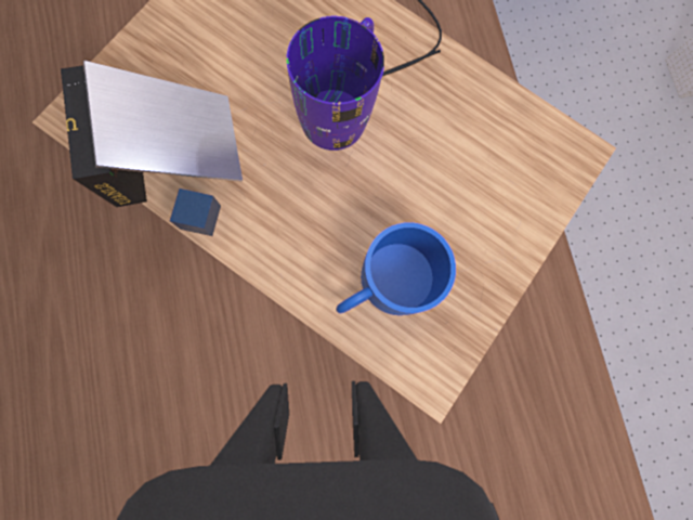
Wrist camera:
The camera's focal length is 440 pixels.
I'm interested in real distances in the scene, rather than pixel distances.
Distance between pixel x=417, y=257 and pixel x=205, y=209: 24 cm
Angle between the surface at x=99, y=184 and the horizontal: 90 deg
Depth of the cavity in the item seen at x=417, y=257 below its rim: 7 cm
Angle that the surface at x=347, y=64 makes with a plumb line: 4 deg
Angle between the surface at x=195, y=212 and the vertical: 90 deg
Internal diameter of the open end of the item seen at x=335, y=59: 9 cm
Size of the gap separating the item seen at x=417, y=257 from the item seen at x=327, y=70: 11 cm
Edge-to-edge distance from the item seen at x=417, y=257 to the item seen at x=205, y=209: 16 cm
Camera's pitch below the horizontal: 79 deg
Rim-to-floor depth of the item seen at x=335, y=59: 11 cm
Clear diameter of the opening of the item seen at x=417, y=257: 8 cm
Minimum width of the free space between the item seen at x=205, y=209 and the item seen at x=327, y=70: 12 cm
